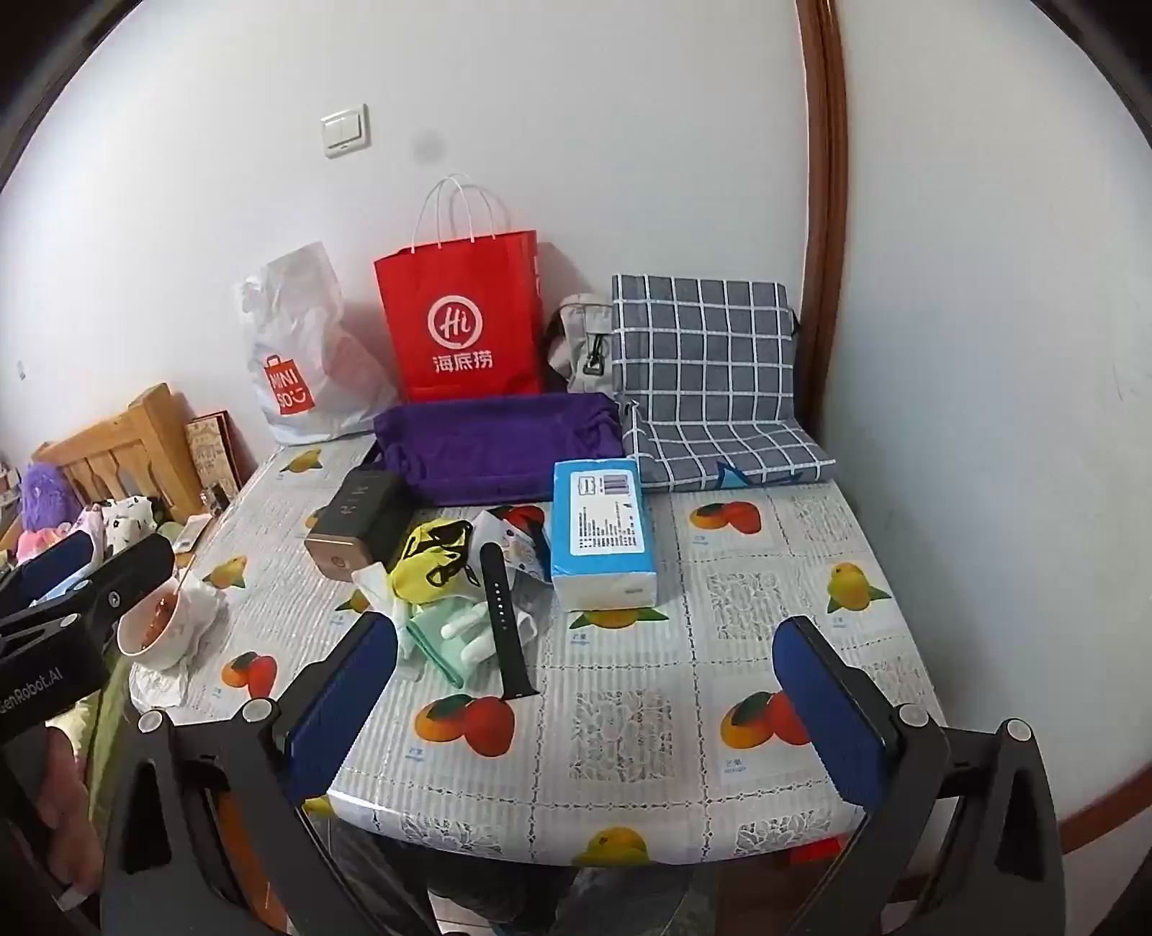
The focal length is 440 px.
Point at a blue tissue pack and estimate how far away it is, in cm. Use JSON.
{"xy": [602, 531], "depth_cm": 39.4}
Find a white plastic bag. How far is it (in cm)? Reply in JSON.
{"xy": [317, 384], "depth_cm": 56.6}
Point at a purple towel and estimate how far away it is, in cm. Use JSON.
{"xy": [494, 450], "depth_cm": 60.2}
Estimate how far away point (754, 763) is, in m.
0.271
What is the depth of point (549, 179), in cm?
57.8
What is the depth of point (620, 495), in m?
0.432
